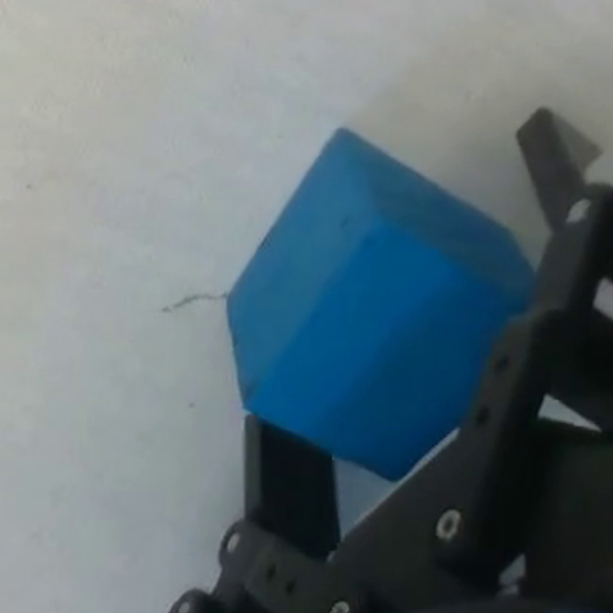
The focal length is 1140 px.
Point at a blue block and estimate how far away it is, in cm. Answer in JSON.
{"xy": [370, 306], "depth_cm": 22.5}
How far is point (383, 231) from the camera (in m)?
0.218
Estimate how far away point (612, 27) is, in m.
0.247
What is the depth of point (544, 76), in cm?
25.2
